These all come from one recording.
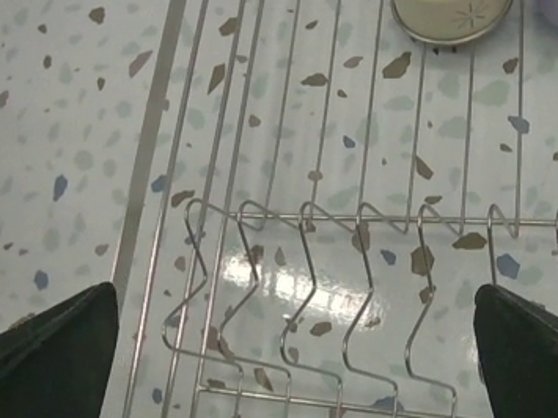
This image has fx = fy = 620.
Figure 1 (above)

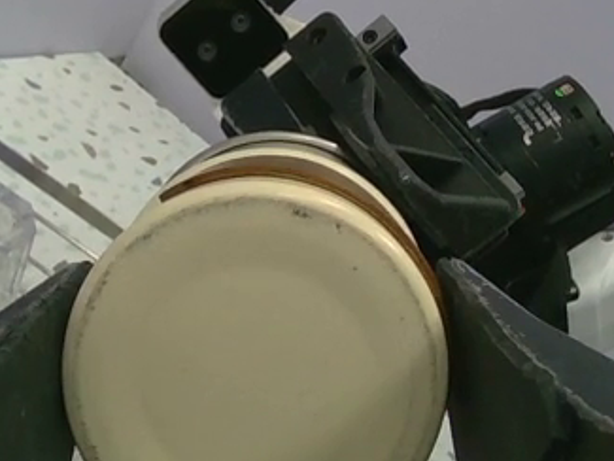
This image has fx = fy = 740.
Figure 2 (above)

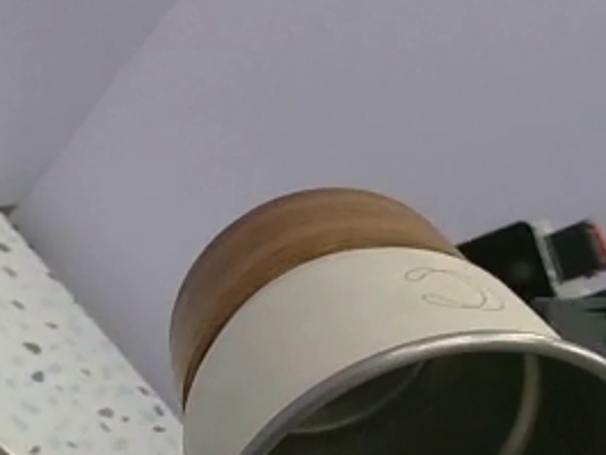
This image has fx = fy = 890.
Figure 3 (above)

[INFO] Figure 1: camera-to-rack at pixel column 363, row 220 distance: 387 millimeters
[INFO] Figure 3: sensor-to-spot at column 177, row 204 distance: 957 millimeters
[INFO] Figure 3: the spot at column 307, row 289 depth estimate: 142 millimeters
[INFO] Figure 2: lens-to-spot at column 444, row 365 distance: 124 millimeters
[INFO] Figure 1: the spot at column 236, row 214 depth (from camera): 425 millimeters
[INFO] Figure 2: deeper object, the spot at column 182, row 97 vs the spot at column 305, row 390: the spot at column 182, row 97
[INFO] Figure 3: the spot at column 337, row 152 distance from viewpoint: 899 millimeters
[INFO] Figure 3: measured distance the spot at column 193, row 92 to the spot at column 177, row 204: 117 millimeters
